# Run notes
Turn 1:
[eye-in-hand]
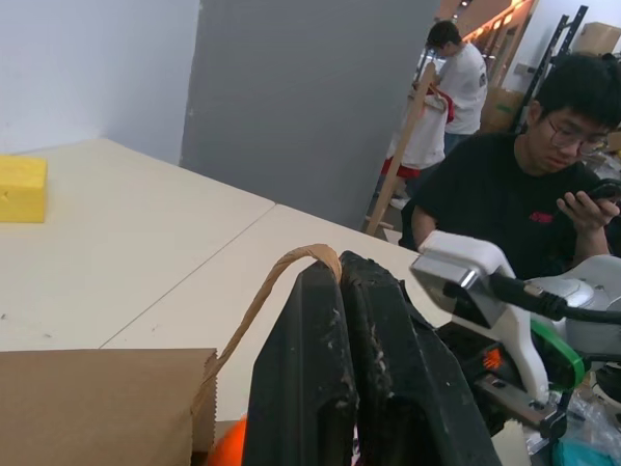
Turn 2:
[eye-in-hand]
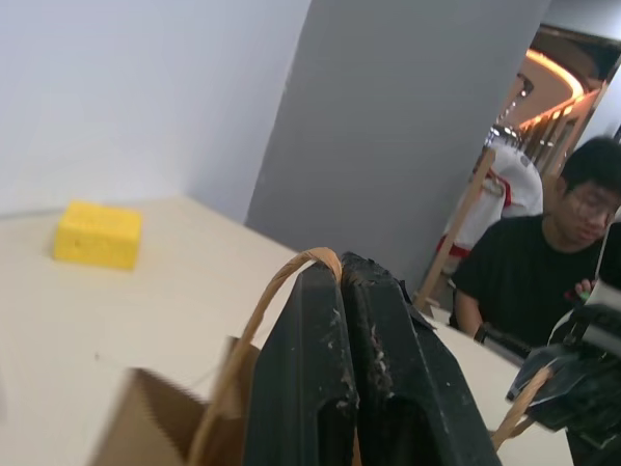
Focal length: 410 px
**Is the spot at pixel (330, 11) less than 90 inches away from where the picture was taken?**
yes

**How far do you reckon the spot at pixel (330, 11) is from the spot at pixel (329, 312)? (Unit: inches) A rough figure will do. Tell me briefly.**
Estimated: 39 inches.

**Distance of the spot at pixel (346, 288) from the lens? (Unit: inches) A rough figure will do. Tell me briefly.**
The spot at pixel (346, 288) sits about 3 inches away.

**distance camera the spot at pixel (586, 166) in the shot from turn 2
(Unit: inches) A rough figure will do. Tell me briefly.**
Around 36 inches.

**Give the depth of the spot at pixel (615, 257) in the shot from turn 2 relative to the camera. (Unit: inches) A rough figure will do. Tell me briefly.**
8 inches from the camera.

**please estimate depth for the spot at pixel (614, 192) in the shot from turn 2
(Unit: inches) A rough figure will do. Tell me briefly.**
It's roughly 35 inches from the lens.

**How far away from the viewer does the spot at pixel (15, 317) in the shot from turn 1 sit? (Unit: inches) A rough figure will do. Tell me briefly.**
Approximately 14 inches.

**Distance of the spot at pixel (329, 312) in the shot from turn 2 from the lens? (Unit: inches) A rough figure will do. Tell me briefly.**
I'd estimate 3 inches.

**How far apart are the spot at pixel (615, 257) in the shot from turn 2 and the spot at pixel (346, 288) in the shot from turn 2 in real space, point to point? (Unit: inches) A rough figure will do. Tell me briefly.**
Around 7 inches.

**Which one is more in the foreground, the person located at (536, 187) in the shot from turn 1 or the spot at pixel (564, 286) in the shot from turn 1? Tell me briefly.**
The spot at pixel (564, 286) in the shot from turn 1, it seems.

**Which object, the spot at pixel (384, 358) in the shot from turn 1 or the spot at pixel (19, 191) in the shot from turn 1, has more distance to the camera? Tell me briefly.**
It's the spot at pixel (19, 191) in the shot from turn 1.

